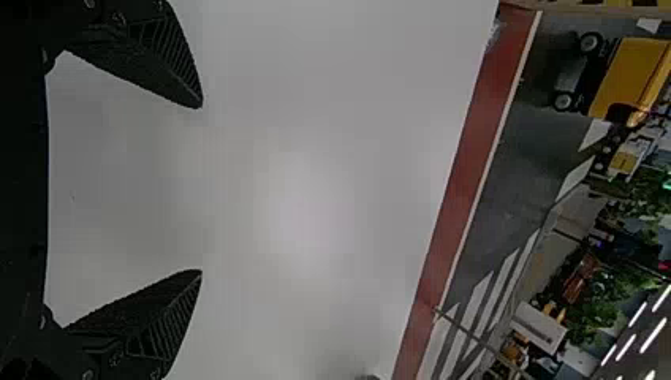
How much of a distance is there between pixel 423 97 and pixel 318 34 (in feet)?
0.574

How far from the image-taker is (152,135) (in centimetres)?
21.1

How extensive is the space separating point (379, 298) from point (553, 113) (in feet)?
13.108

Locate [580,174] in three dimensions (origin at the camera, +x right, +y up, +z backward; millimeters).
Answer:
(4581, 256, -6368)

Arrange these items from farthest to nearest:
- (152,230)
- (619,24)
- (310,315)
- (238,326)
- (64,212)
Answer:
(619,24) → (310,315) → (238,326) → (152,230) → (64,212)

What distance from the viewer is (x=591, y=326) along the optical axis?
8.376 m

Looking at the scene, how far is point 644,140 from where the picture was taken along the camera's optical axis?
7.189 m

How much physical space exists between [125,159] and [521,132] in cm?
357.6

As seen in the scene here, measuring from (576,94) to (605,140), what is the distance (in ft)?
14.988

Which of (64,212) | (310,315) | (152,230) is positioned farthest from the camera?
(310,315)

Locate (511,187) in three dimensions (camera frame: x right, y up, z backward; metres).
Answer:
(1.919, 0.011, -3.714)

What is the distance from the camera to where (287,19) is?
24.1 cm

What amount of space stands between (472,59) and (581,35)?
12.504ft

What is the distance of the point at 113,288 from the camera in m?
0.233

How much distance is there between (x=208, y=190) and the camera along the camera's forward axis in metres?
0.254

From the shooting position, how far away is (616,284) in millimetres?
8586

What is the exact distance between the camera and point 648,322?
7.947 m

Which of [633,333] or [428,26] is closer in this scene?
[428,26]

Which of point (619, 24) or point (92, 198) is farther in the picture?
point (619, 24)

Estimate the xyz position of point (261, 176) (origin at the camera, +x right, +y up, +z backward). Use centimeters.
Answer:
(-6.1, 1.0, -28.3)

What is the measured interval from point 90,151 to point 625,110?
4022 millimetres

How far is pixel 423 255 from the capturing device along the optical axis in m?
0.591

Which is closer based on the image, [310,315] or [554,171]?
[310,315]
